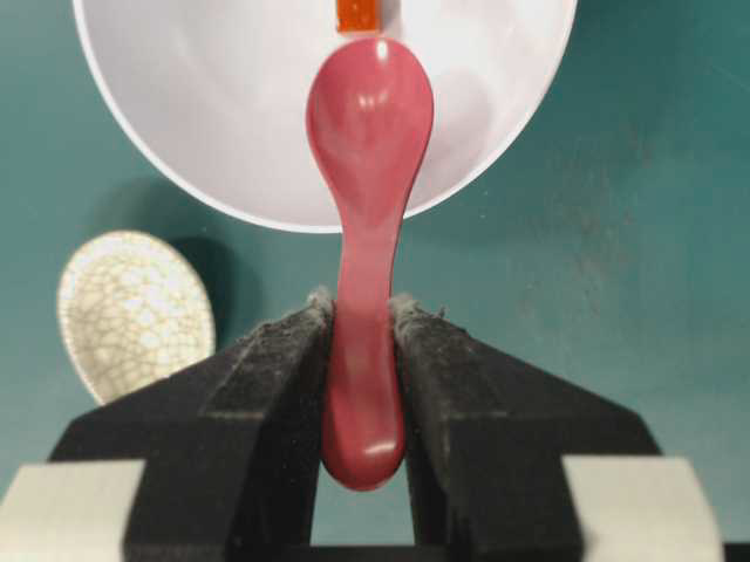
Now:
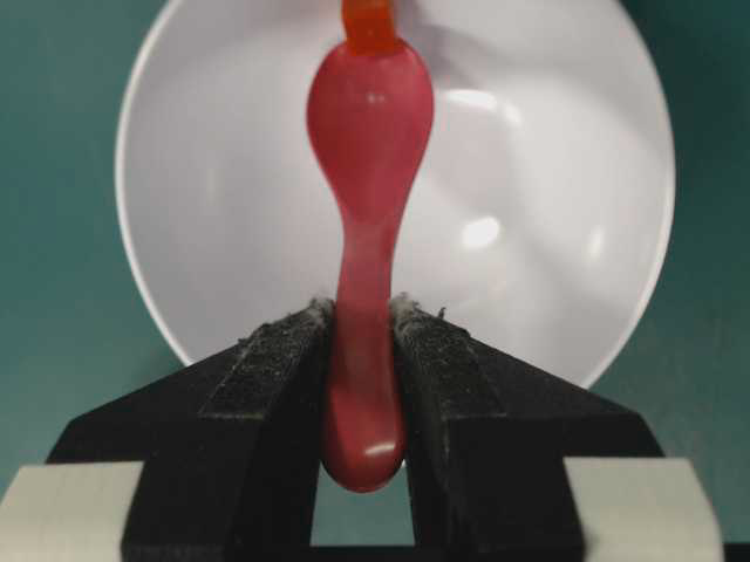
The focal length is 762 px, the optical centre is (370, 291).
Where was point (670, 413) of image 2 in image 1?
[598, 229]
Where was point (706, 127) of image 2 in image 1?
out of view
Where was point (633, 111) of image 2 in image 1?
out of view
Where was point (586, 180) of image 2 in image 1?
out of view
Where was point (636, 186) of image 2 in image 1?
out of view
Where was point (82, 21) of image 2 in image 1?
out of view
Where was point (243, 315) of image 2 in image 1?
[193, 119]
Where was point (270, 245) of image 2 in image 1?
[220, 63]
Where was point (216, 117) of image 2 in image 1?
out of view
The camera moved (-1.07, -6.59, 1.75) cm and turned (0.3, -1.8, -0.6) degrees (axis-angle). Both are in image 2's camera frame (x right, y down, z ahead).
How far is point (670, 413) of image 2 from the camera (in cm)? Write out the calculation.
Same point in image 1: (598, 229)
Lens distortion: small
With the camera's turn undone = (598, 229) rotated by (-0.3, 1.8, 0.6) degrees = (625, 235)
Disparity in y = 235 - 413 = -178 px
Pixels from centre = 235 - 291 = -56 px
Depth = (focal length * move down - pixels from centre * move ahead) / disparity = (762 * (-6.59) - (-56) * 1.75) / (-178) = (-5021.58 - (-98)) / (-178) = -4923.58 / (-178) = 27.7 cm
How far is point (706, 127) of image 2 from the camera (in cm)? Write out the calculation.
Same point in image 1: out of view, so can't triangulate
Depth by eye: about 25.2 cm
